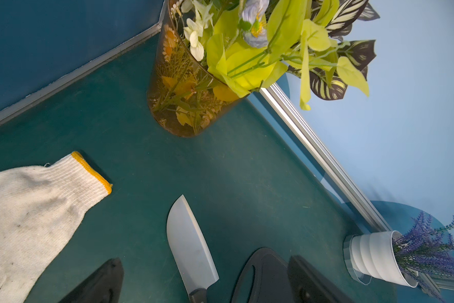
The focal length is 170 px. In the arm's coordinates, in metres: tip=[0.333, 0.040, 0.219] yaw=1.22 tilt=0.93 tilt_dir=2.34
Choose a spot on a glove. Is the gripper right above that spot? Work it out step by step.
Glove: at (16, 213)
Spot straight below the gripper: (138, 234)
Error right in the image ~ -0.141 m
Error up in the image ~ 0.026 m
Image right, in the arm's axes = (cos(yaw), sin(yaw)) = (cos(1.22), sin(1.22)) = (0.344, 0.939)
Image up, in the arm's axes = (-sin(yaw), cos(yaw)) = (-0.939, 0.344)
Move = error right * image right + error up * image up = -0.141 * (0.344, 0.939) + 0.026 * (-0.939, 0.344) = (-0.073, -0.123) m
New position = tip + move = (0.333, 0.040) + (-0.073, -0.123) = (0.260, -0.083) m
Distance to move = sqrt((-0.073)**2 + (-0.123)**2) = 0.143 m
Lined up (within 0.02 m)? 0.143 >= 0.02, so no
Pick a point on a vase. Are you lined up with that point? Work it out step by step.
Vase: at (184, 102)
Spot straight below the gripper: (138, 234)
Error right in the image ~ 0.035 m
Error up in the image ~ 0.186 m
Image right, in the arm's axes = (cos(yaw), sin(yaw)) = (cos(1.22), sin(1.22)) = (0.344, 0.939)
Image up, in the arm's axes = (-sin(yaw), cos(yaw)) = (-0.939, 0.344)
Move = error right * image right + error up * image up = 0.035 * (0.344, 0.939) + 0.186 * (-0.939, 0.344) = (-0.163, 0.097) m
New position = tip + move = (0.333, 0.040) + (-0.163, 0.097) = (0.170, 0.137) m
Distance to move = sqrt((-0.163)**2 + 0.097**2) = 0.190 m
Lined up (within 0.02 m)? 0.190 >= 0.02, so no
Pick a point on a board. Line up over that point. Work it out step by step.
Board: at (263, 277)
Spot straight below the gripper: (138, 234)
Error right in the image ~ 0.252 m
Error up in the image ~ -0.084 m
Image right, in the arm's axes = (cos(yaw), sin(yaw)) = (cos(1.22), sin(1.22)) = (0.344, 0.939)
Image up, in the arm's axes = (-sin(yaw), cos(yaw)) = (-0.939, 0.344)
Move = error right * image right + error up * image up = 0.252 * (0.344, 0.939) + (-0.084) * (-0.939, 0.344) = (0.166, 0.208) m
New position = tip + move = (0.333, 0.040) + (0.166, 0.208) = (0.499, 0.248) m
Distance to move = sqrt(0.166**2 + 0.208**2) = 0.266 m
Already lined up (within 0.02 m)? 0.266 >= 0.02, so no
